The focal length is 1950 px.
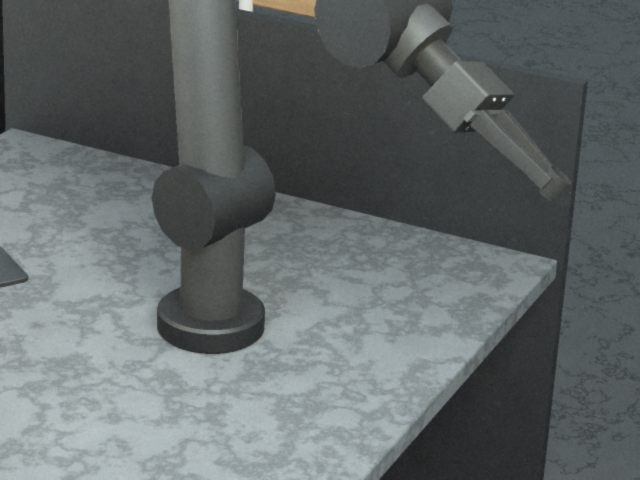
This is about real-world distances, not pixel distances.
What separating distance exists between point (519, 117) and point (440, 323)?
0.34 meters

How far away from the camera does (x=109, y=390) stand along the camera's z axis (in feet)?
7.96

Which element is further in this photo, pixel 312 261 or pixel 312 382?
pixel 312 261

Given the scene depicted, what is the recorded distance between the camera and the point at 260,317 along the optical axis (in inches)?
100.35

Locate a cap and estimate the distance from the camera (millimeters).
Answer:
(555, 184), 2132 millimeters

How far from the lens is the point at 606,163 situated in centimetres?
486.6

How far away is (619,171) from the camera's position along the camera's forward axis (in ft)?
15.82

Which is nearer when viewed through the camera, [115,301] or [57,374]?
[57,374]

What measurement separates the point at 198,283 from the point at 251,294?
0.375 feet

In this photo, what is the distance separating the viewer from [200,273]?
8.212 ft

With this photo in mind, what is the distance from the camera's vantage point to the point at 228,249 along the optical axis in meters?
2.49

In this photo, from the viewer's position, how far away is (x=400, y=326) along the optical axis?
102.92 inches

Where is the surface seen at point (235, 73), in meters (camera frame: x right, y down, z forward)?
(-0.105, -0.207, 2.419)

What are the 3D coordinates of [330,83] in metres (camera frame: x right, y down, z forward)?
(0.015, -0.231, 2.877)

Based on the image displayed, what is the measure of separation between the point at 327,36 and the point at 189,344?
51.4 cm

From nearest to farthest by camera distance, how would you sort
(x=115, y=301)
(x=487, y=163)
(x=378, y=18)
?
(x=378, y=18), (x=115, y=301), (x=487, y=163)

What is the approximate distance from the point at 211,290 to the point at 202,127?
22.3 cm

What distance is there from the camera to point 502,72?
2.75 m
